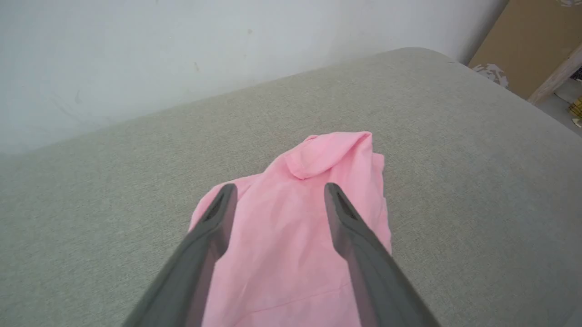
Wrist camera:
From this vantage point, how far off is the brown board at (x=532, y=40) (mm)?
The camera is 696 mm from the brown board at (x=532, y=40).
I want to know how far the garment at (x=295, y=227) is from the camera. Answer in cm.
The garment at (x=295, y=227) sits about 19.1 cm away.
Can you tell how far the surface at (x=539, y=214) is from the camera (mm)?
Close to 258 mm.
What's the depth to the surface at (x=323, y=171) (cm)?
I'd estimate 23.5 cm.
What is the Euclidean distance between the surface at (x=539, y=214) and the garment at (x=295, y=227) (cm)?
Just about 30.7 cm.
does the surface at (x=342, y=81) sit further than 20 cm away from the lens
Yes.
